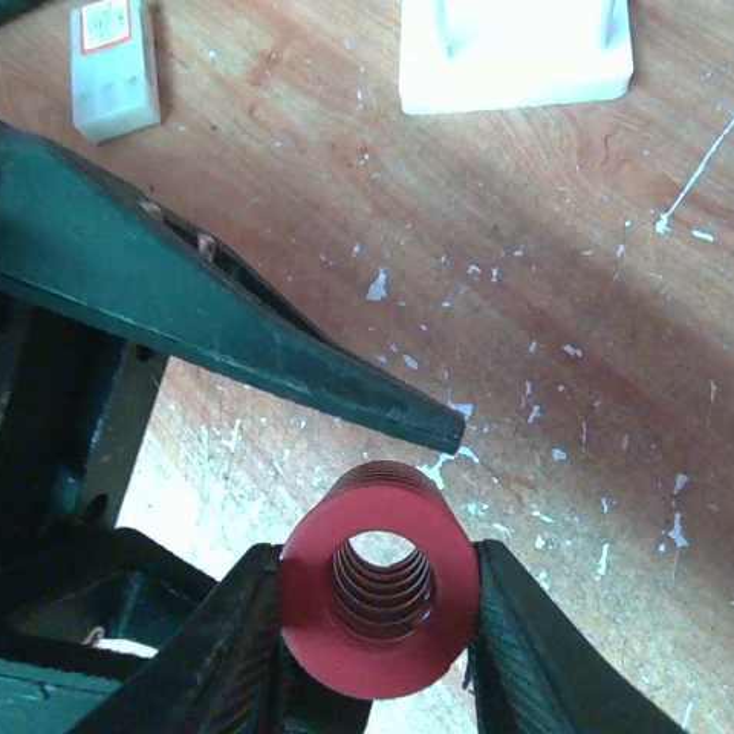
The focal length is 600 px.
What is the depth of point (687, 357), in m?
0.268
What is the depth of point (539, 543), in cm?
25.8
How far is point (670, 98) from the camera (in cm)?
30.6
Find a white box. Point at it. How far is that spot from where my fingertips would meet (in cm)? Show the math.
Where the fingertips would meet: pixel (381, 568), depth ~ 9.6 cm
White box: pixel (113, 54), depth ~ 36.1 cm
Forward = object depth - fingertip depth = 36.1 - 9.6 = 26.5 cm
Right of the fingertips ~ -16.2 cm
Down from the fingertips ~ -22.3 cm
Distance = sqrt(forward**2 + right**2 + down**2) = sqrt(26.5**2 + (-16.2)**2 + (-22.3)**2) = 38.2 cm
